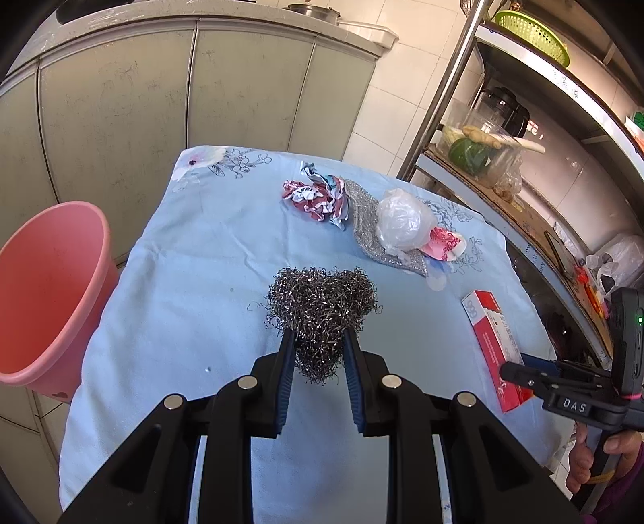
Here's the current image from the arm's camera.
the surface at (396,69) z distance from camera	0.723 m.
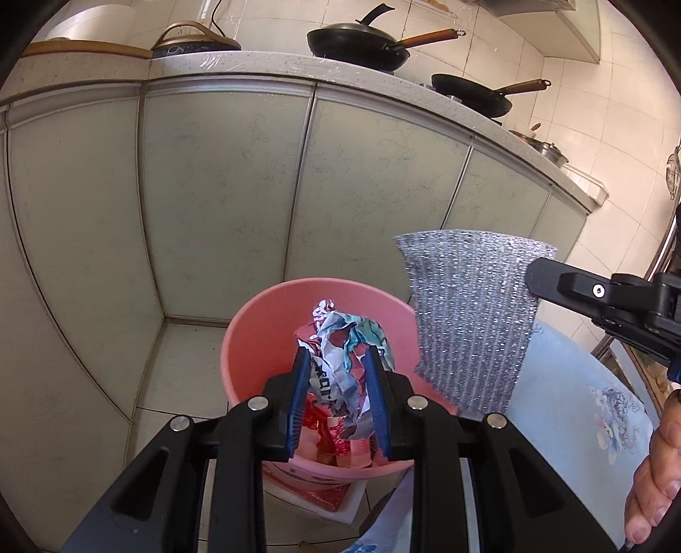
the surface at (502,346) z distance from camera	0.121 m.
